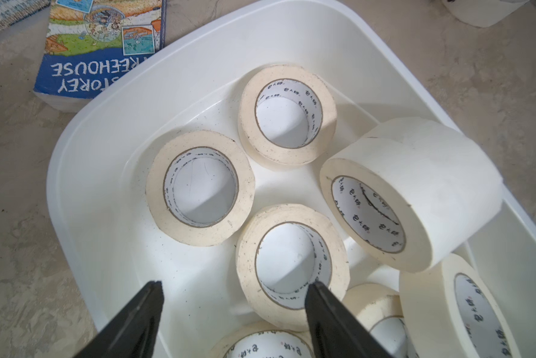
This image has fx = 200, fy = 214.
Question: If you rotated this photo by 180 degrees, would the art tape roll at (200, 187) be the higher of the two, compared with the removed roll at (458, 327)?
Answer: No.

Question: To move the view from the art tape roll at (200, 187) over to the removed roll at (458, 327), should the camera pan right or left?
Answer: Right.

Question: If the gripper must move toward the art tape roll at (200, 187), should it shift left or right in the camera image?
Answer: Left.

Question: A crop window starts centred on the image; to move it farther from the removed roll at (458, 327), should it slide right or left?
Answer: Left.

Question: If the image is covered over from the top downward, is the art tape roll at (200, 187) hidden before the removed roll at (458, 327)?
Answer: Yes.

